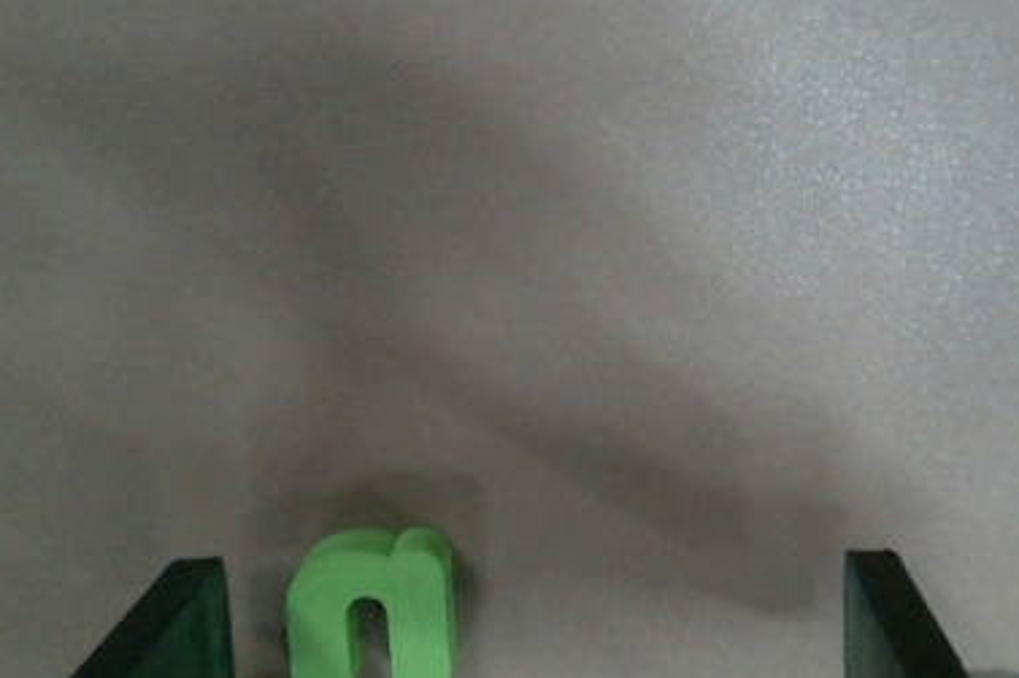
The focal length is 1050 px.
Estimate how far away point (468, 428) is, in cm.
15.5
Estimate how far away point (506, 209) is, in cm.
15.2
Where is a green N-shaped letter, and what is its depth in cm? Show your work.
Position in the image: (390, 568)
Edge pixels: (287, 622), (454, 613)
Apparent span = √((454 − 287)² + (622 − 613)²) = 167 px
Real span ≈ 2.4 cm
Depth = focal length × real span / apparent span = 1050 × 2.4 / 167 = 15.1 cm
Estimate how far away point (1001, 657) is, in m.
0.162
